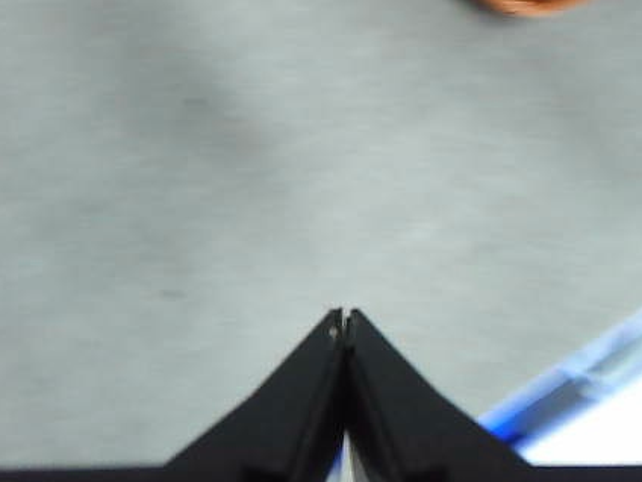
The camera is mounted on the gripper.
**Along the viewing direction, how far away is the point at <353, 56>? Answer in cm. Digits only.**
45.4

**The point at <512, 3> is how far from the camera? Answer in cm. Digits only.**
43.6

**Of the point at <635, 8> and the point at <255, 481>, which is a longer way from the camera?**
point at <635, 8>

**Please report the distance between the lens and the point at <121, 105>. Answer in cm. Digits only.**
43.4

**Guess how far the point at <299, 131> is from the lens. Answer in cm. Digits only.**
44.0

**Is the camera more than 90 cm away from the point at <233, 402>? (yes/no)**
No.

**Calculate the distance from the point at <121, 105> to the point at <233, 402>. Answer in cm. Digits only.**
19.5

